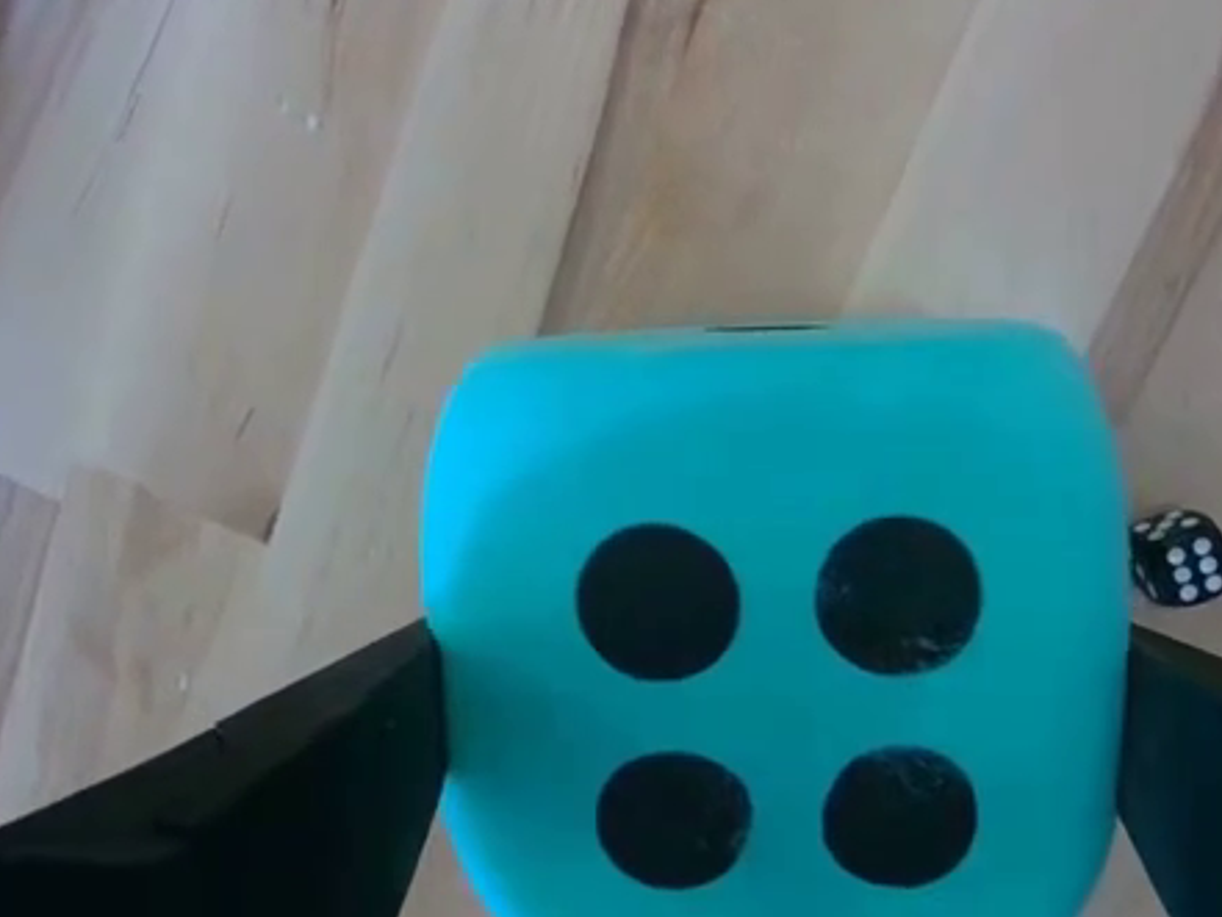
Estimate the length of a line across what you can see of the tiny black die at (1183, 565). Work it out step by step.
True size ≈ 1.7 cm
Endpoints: (1183, 511), (1183, 608)
Apparent size = 608 − 511 = 97 px
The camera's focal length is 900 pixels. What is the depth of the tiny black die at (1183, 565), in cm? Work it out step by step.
Distance = focal length × true size / apparent size = 900 × 1.7 / 97 = 15.8 cm
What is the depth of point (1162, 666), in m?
0.090
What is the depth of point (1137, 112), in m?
0.155
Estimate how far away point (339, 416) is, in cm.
17.6
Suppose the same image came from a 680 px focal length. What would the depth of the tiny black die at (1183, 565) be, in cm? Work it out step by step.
Distance = focal length × true size / apparent size = 680 × 1.7 / 97 = 11.9 cm
